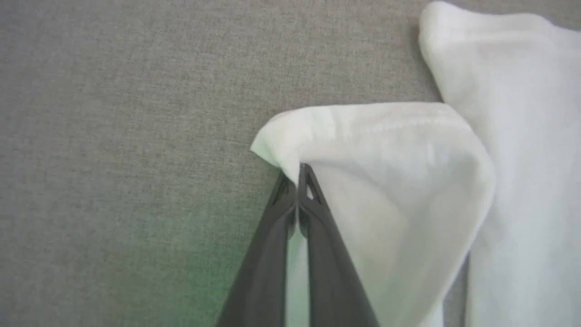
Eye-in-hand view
lens-to-pixel (198, 111) distance (centimeters): 11.5
depth of pixel (245, 222) (centimeters): 10.8
pixel (92, 16) depth from viewpoint (centimeters): 12.3
pixel (124, 240) depth (centimeters): 11.0
viewer distance to pixel (463, 86) (centimeters): 11.2
camera-to-pixel (132, 251) distance (centimeters): 10.9
